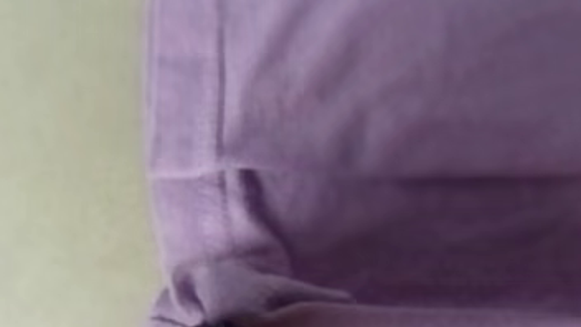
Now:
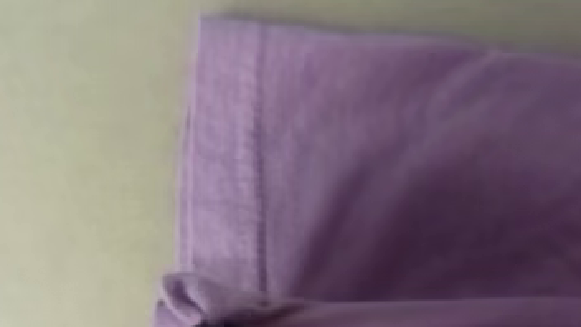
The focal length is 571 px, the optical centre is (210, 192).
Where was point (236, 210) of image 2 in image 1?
[204, 23]
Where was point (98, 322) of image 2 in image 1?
[74, 123]
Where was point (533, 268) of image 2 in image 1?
[494, 87]
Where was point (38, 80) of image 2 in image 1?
out of view
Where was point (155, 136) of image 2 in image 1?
out of view
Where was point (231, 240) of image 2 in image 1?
[200, 47]
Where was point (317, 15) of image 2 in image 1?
out of view
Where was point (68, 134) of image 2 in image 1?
out of view
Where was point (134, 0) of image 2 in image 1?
out of view
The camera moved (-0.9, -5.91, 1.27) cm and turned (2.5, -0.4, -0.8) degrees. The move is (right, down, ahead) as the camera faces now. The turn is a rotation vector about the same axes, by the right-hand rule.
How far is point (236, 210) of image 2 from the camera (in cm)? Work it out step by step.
Match in image 1: (204, 23)
Lens distortion: small
With the camera's turn undone = (204, 23) rotated by (-2.5, 0.4, 0.8) degrees = (210, 50)
Shift in y = 50 - 210 = -160 px
Pixels from centre = 50 - 192 = -142 px
Depth = (focal length * move down - pixels from centre * move ahead) / shift = (571 * (-5.91) - (-142) * 1.27) / (-160) = (-3374.61 - (-180.34)) / (-160) = -3194.27 / (-160) = 20.0 cm
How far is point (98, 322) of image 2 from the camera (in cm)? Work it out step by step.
Match in image 1: (74, 123)
Lens distortion: small
With the camera's turn undone = (74, 123) rotated by (-2.5, 0.4, 0.8) degrees = (80, 146)
Shift in y = 146 - 322 = -176 px
Pixels from centre = 146 - 192 = -46 px
Depth = (focal length * move down - pixels from centre * move ahead) / shift = (571 * (-5.91) - (-46) * 1.27) / (-176) = (-3374.61 - (-58.42)) / (-176) = -3316.19 / (-176) = 18.8 cm
